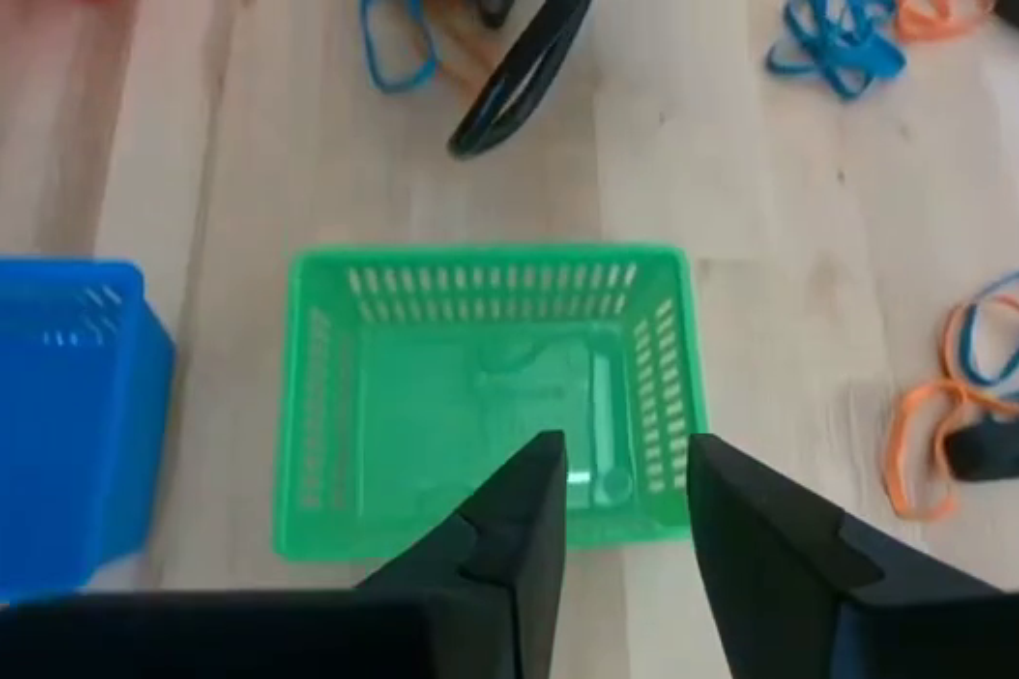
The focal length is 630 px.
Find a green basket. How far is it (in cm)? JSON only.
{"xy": [470, 347], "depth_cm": 28.4}
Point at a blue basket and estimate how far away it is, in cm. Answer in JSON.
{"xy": [60, 351], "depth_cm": 26.2}
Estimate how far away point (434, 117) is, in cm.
31.8
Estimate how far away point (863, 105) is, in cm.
35.1
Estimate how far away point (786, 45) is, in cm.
35.7
